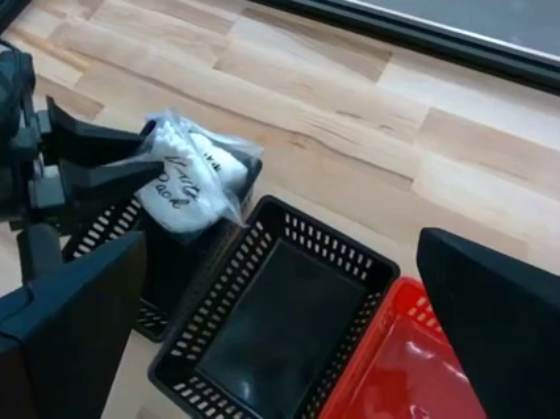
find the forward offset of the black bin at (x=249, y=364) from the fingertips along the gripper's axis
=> 6.3 inches
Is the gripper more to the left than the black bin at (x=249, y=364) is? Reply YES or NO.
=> NO
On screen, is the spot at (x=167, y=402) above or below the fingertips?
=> below
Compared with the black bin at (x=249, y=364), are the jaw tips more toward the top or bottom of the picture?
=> top
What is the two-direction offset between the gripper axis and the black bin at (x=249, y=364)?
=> left by 0.5 inches, down by 7.5 inches
